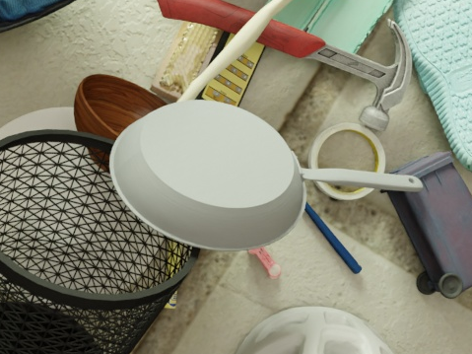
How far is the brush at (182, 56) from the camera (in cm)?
105.6
